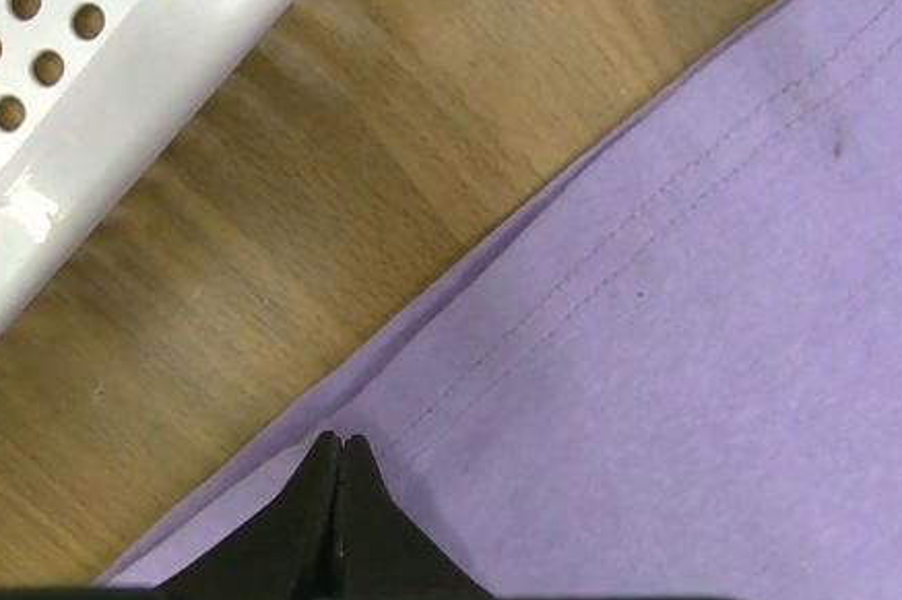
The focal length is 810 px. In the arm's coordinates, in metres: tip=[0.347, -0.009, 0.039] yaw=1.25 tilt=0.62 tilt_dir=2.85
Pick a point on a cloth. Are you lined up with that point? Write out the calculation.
Cloth: at (729, 370)
Where the gripper would land, going straight down: (346, 417)
Offset right in the picture ~ 0.080 m
Offset up in the picture ~ 0.010 m
Picture right, in the arm's axes = (cos(yaw), sin(yaw)) = (cos(1.25), sin(1.25)) = (0.315, 0.949)
Picture up, in the arm's axes = (-sin(yaw), cos(yaw)) = (-0.949, 0.315)
Move = offset right * picture right + offset up * picture up = 0.080 * (0.315, 0.949) + 0.010 * (-0.949, 0.315) = (0.016, 0.079) m
Goal = tip + move = (0.347, -0.009) + (0.016, 0.079) = (0.363, 0.070) m
Distance to move = sqrt(0.016**2 + 0.079**2) = 0.081 m
Lined up (within 0.02 m)? 0.081 >= 0.02, so no
